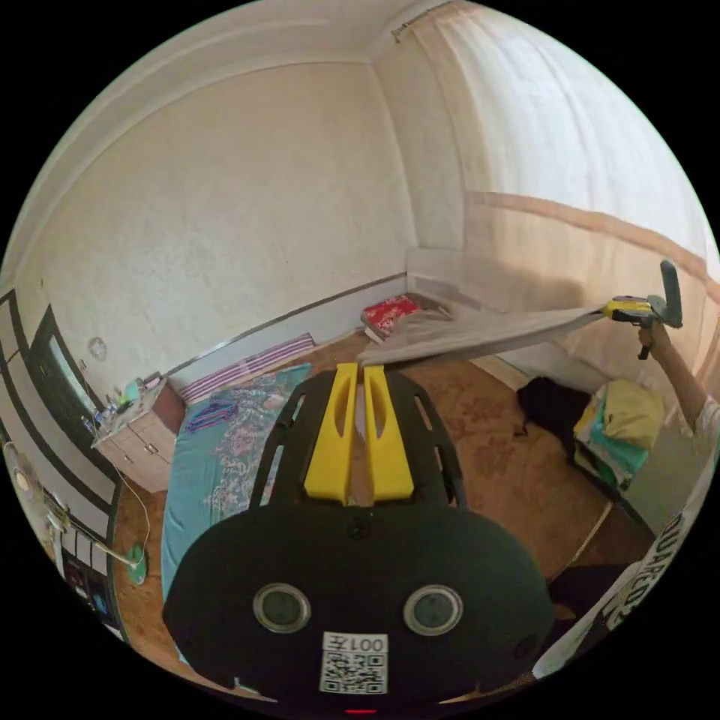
Which is nearer in depth, the surface at (460, 308) or the surface at (514, 394)?
Answer:
the surface at (514, 394)
Between the surface at (418, 202) and the surface at (499, 472), which is further from where the shot was taken?
Answer:
the surface at (418, 202)
Which is the far one, the surface at (366, 285) or the surface at (465, 314)?
Answer:
the surface at (366, 285)
